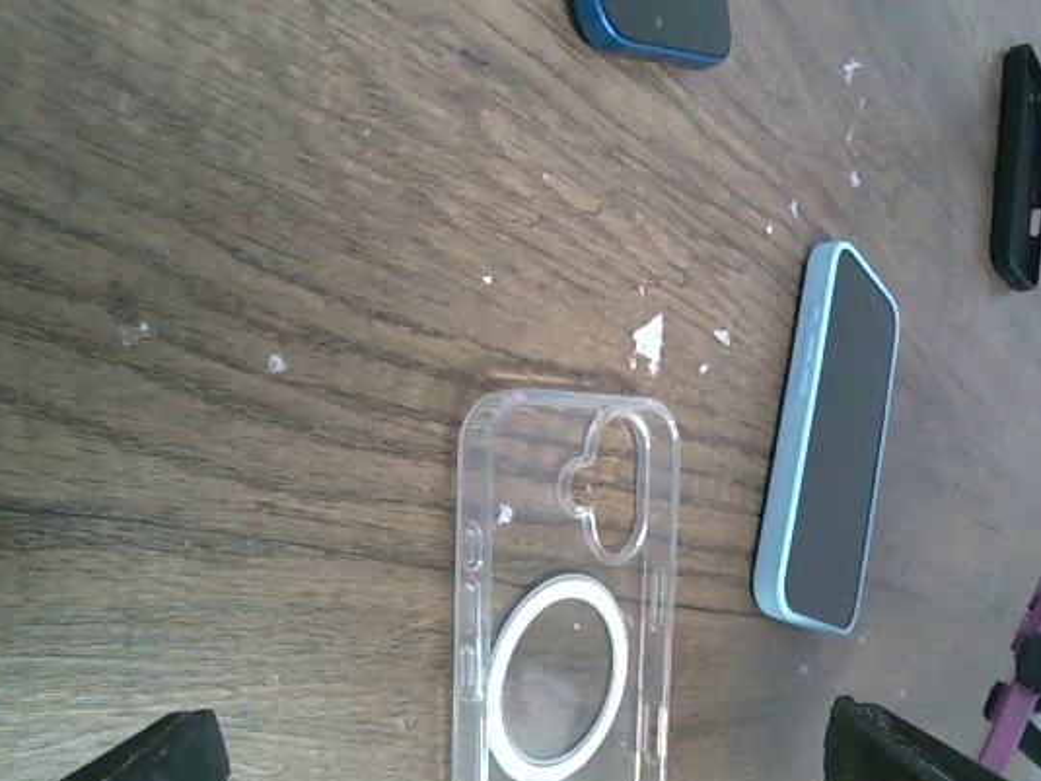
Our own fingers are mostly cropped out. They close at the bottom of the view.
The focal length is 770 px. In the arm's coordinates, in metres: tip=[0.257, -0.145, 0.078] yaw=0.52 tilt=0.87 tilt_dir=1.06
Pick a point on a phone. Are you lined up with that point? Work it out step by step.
Phone: at (837, 390)
Spot straight below the gripper: (259, 649)
Error right in the image: about 0.233 m
Error up in the image: about 0.059 m
Image right, in the arm's axes = (cos(yaw), sin(yaw)) = (cos(0.52), sin(0.52)) = (0.868, 0.497)
Image up, in the arm's axes = (-sin(yaw), cos(yaw)) = (-0.497, 0.868)
Move = error right * image right + error up * image up = 0.233 * (0.868, 0.497) + 0.059 * (-0.497, 0.868) = (0.173, 0.167) m
Target = tip + move = (0.257, -0.145) + (0.173, 0.167) = (0.430, 0.022) m
Distance to move = sqrt(0.173^2 + 0.167^2) = 0.240 m
Lined up (within 0.02 m)? 0.240 >= 0.02, so no
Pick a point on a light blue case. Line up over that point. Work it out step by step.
Light blue case: at (820, 271)
Spot straight below the gripper: (259, 649)
Error right in the image: about 0.226 m
Error up in the image: about 0.105 m
Image right, in the arm's axes = (cos(yaw), sin(yaw)) = (cos(0.52), sin(0.52)) = (0.868, 0.497)
Image up, in the arm's axes = (-sin(yaw), cos(yaw)) = (-0.497, 0.868)
Move = error right * image right + error up * image up = 0.226 * (0.868, 0.497) + 0.105 * (-0.497, 0.868) = (0.144, 0.203) m
Target = tip + move = (0.257, -0.145) + (0.144, 0.203) = (0.401, 0.058) m
Distance to move = sqrt(0.144^2 + 0.203^2) = 0.249 m
Lined up before moving (within 0.02 m)? 0.249 >= 0.02, so no
